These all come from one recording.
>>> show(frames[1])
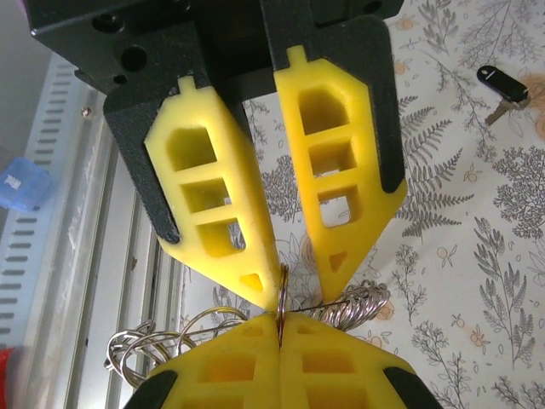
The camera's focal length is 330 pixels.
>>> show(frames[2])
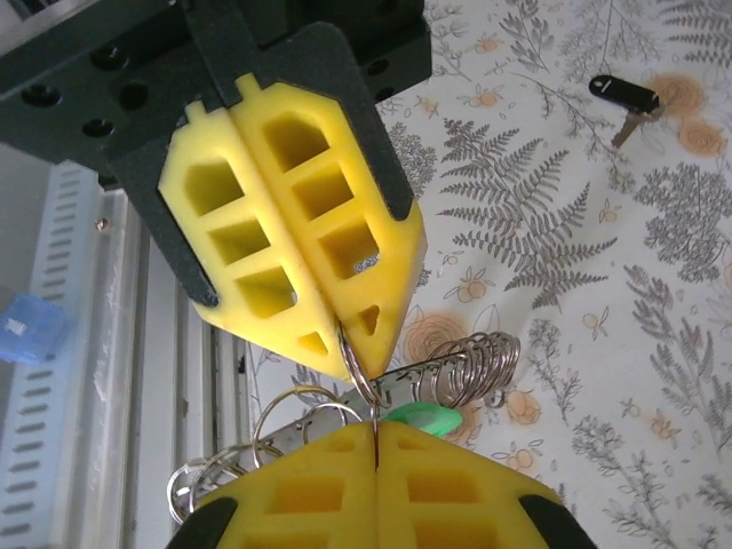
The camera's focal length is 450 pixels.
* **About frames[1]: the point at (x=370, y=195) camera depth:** 82 millimetres
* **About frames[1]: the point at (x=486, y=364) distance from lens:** 231 millimetres
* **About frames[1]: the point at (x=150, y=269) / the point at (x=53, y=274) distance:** 78 millimetres
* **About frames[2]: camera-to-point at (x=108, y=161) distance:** 87 millimetres
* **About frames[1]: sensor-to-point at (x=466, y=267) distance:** 254 millimetres
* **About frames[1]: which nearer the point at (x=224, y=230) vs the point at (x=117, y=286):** the point at (x=224, y=230)
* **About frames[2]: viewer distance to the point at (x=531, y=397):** 244 millimetres
